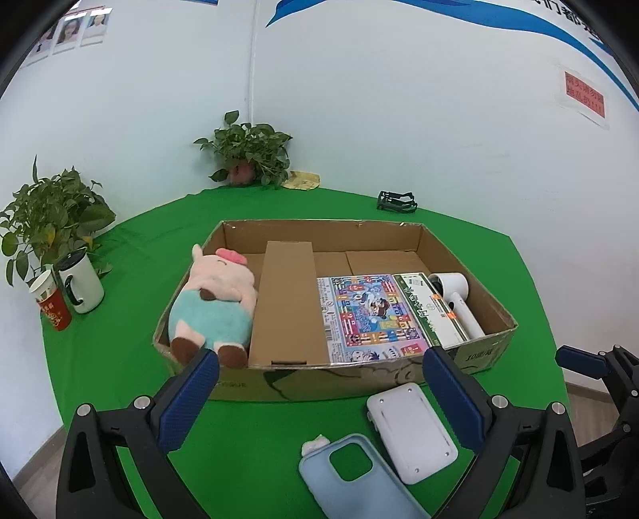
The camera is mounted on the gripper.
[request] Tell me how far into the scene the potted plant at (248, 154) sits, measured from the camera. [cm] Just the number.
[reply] 108.5
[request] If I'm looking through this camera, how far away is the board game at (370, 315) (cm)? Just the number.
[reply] 34.8
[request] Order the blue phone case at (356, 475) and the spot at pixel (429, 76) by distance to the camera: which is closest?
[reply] blue phone case at (356, 475)
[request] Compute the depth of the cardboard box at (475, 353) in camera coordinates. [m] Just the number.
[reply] 0.264
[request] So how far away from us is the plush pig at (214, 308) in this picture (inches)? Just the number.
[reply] 10.3
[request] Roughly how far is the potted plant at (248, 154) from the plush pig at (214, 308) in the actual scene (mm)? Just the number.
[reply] 1065
